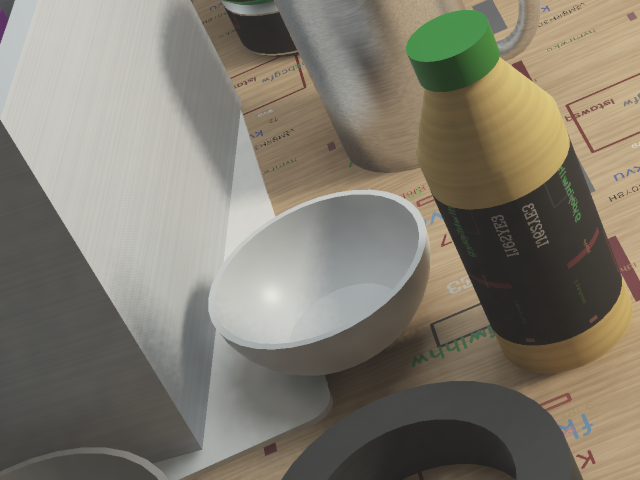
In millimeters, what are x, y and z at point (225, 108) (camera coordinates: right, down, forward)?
(-48, -66, 858)

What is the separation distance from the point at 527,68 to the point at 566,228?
8.69 inches

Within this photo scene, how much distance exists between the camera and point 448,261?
72.1 centimetres

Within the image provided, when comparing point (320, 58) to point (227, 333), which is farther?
point (320, 58)

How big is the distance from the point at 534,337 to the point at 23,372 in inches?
7.80

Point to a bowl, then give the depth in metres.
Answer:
(324, 283), 0.726 metres

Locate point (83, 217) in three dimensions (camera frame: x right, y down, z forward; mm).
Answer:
(-89, -8, 636)

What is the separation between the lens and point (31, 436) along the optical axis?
2.238ft

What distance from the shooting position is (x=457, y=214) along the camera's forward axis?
0.606 m

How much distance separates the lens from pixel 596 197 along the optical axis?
716 millimetres

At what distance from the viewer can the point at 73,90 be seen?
26.17 inches

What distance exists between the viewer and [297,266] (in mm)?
728

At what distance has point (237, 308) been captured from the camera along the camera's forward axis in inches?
27.87

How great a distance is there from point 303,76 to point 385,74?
0.143 m

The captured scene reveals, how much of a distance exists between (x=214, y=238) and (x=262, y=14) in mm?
167

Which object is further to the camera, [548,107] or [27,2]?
[27,2]

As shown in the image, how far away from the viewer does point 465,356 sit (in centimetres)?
67.0
